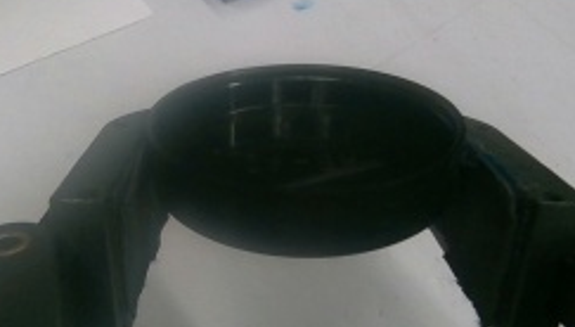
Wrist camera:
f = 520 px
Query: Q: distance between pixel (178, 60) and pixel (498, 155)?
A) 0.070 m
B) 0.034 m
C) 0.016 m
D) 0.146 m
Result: D
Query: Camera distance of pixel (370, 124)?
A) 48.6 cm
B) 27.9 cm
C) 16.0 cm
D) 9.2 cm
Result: D
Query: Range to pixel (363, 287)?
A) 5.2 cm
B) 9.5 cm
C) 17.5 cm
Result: C
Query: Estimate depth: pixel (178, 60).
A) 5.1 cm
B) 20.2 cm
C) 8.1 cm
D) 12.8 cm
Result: B
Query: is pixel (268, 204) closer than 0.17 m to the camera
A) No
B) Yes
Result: B
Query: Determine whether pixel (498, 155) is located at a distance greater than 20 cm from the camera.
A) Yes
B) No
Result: B
